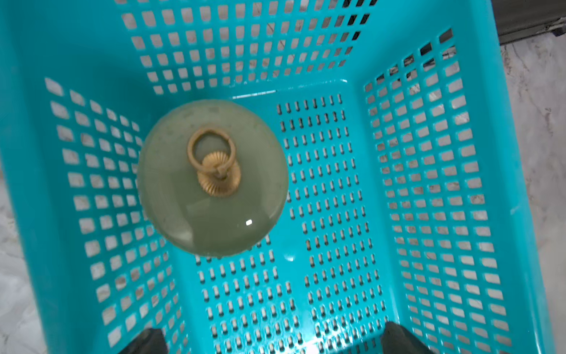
The distance from the camera to the point at (171, 165) comes out to 11.2cm.
From the point at (53, 34) to the point at (171, 165) it is 8.4cm.
Looking at the point at (245, 294) and the point at (100, 172), the camera sits closer to the point at (100, 172).
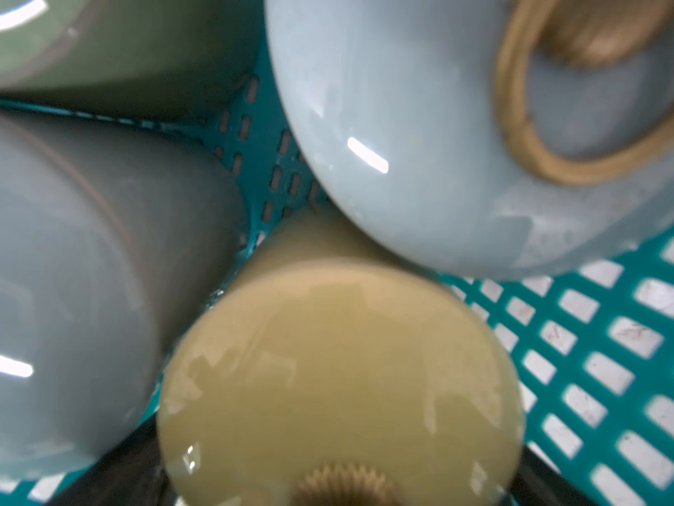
The distance from the camera to the point at (593, 246) comes out to 4.7cm.
From the point at (36, 288) to the point at (23, 68) it is 3.5cm.
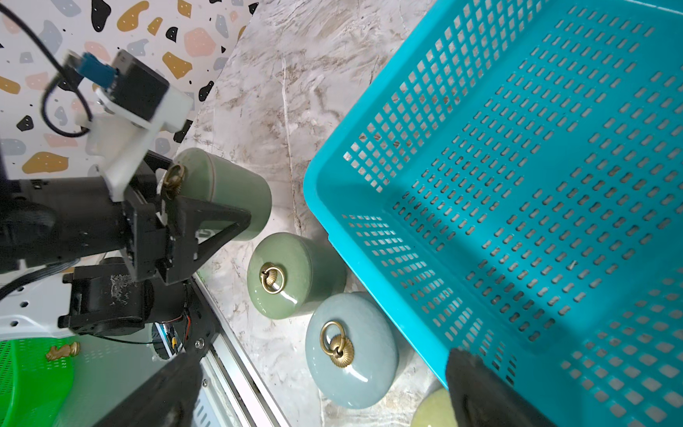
The distance from the camera to the point at (94, 27) comes out to 41.8cm.
From the point at (144, 385) to the point at (215, 151) it is 47.2cm.
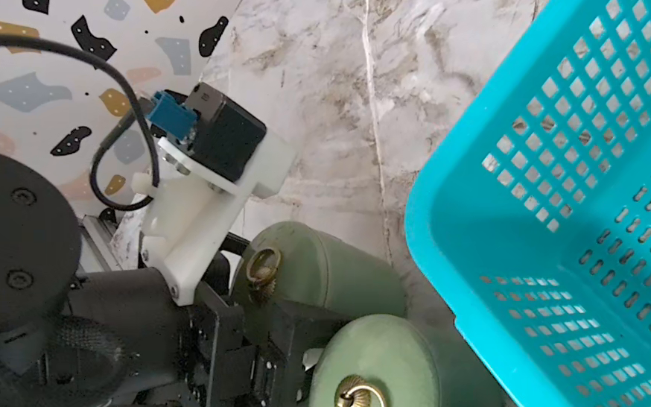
The distance from the camera to the point at (352, 7) comes out to 48.0cm.
From the point at (77, 359) to the point at (164, 197) it is 7.7cm.
